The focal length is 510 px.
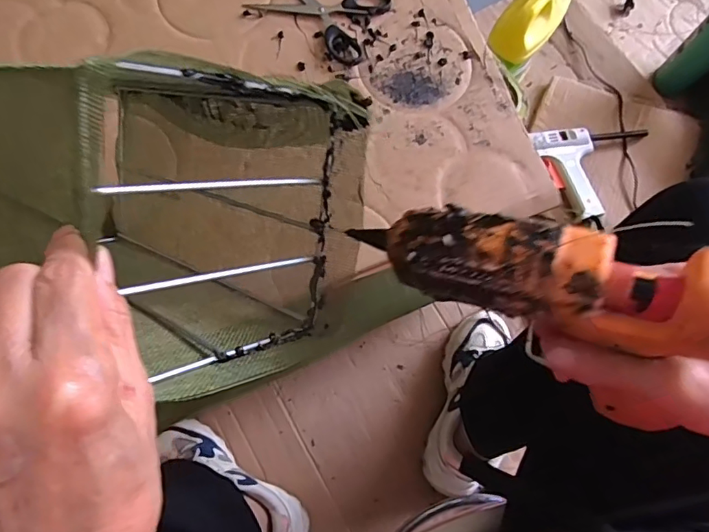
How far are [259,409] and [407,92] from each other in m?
0.489

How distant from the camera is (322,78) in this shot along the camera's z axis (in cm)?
52.1

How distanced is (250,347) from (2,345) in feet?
0.463

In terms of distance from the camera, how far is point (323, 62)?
0.524 meters

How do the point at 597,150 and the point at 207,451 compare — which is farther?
the point at 597,150

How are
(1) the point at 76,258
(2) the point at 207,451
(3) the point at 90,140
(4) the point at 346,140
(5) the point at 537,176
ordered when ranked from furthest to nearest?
1. (2) the point at 207,451
2. (5) the point at 537,176
3. (3) the point at 90,140
4. (4) the point at 346,140
5. (1) the point at 76,258

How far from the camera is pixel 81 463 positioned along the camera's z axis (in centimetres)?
15.3

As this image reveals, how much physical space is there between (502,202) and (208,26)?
1.147 feet

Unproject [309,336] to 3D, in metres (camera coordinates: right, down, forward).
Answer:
(-0.027, 0.043, 0.312)

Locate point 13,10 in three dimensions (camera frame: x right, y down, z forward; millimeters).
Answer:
(-354, -266, 509)

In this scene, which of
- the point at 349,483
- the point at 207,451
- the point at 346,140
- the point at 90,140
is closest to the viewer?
the point at 346,140

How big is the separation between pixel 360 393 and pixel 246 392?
170 mm

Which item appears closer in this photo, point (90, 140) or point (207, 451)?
point (90, 140)

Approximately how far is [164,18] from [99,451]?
50.1 cm

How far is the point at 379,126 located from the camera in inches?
20.14

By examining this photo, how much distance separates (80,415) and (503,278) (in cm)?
18.1

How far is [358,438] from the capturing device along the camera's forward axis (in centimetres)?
75.3

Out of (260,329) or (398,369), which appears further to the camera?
(398,369)

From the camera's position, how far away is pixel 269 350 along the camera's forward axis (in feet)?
0.939

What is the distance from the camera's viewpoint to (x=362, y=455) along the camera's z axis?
2.448 ft

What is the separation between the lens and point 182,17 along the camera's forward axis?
0.525m

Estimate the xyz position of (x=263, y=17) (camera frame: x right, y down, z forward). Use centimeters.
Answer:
(-9.6, -26.2, 53.2)

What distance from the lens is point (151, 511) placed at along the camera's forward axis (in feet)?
0.604
